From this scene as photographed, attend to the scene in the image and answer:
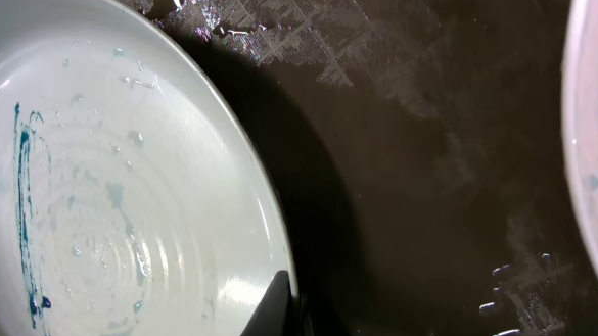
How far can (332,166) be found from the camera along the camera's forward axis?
93 millimetres

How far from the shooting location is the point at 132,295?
0.119m

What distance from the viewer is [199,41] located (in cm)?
9.9

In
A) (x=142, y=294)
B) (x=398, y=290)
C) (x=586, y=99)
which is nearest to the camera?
(x=586, y=99)

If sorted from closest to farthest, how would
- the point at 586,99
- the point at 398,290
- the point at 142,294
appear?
1. the point at 586,99
2. the point at 398,290
3. the point at 142,294

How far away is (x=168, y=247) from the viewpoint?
0.111 meters

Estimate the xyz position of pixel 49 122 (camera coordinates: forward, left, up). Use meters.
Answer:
(0.120, 0.091, 0.017)

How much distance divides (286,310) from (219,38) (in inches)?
3.03

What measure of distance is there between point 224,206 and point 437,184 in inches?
2.42

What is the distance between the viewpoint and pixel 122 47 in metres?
0.105

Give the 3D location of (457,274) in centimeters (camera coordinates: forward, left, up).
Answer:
(8.7, -4.1, -2.8)

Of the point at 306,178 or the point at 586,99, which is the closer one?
the point at 586,99

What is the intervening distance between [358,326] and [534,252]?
0.165 feet

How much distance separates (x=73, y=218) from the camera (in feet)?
0.401

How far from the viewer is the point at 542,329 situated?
82 millimetres

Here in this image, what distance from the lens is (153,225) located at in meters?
0.111

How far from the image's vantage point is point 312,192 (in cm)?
9.6

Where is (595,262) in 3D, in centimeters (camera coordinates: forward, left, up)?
(7.7, -6.9, -2.2)

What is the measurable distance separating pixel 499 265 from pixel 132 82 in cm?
11.9

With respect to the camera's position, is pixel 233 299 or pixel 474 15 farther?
pixel 233 299

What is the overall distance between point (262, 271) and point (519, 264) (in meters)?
0.069

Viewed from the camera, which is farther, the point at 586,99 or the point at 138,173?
the point at 138,173
